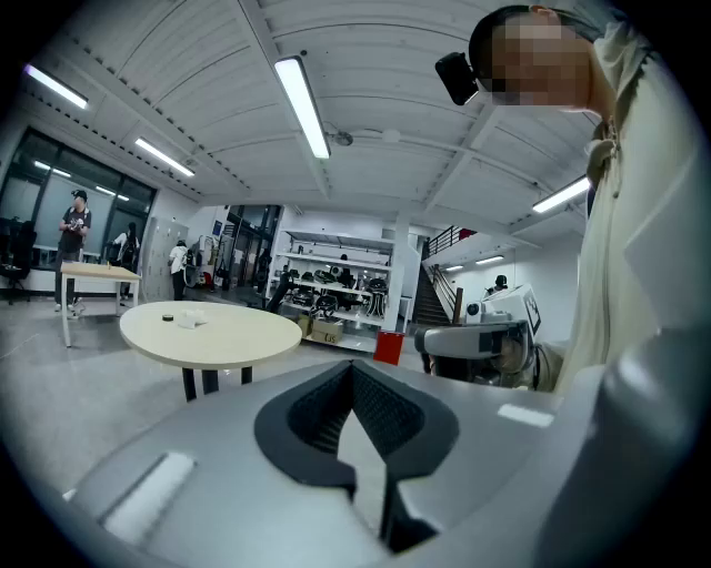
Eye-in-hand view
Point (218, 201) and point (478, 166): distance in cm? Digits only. 554
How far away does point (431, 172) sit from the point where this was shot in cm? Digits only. 214
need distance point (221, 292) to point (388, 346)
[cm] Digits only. 499
